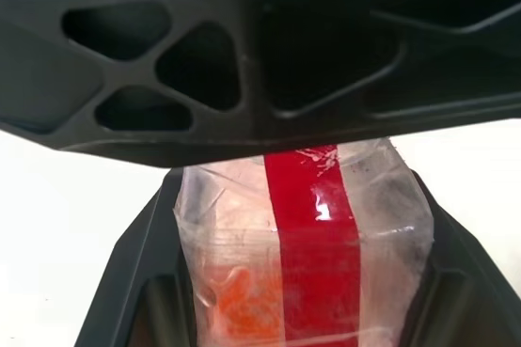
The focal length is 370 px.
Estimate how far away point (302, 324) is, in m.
0.063
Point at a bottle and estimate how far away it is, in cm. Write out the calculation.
Position in the image: (300, 265)
Opposite edges: (189, 270), (431, 240)
Span in the image = √((431 - 189)² + (270 - 240)²) = 244 px
Real span ≈ 4.0 cm
Depth = focal length × real span / span in the image = 370 × 4.0 / 244 = 6.1 cm
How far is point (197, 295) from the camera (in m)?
0.063
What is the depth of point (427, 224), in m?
0.062
